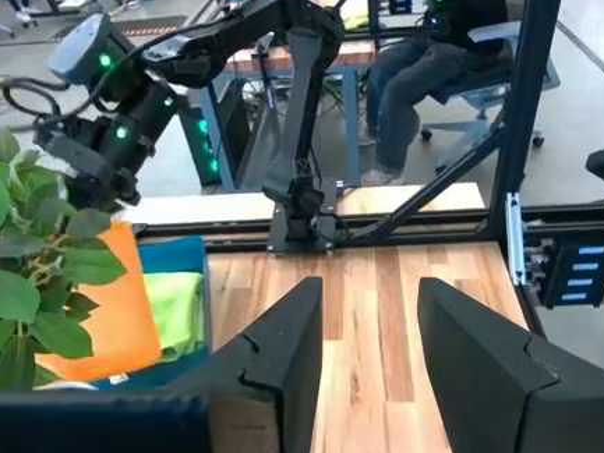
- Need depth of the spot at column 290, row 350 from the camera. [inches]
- 2.7 in
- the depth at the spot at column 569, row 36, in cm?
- 360.2 cm
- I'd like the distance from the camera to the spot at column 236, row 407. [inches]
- 1.6 in
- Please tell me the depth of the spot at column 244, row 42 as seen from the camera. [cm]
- 53.0 cm
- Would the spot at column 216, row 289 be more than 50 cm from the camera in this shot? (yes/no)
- yes
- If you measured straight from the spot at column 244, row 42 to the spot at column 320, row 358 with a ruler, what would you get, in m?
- 0.502 m
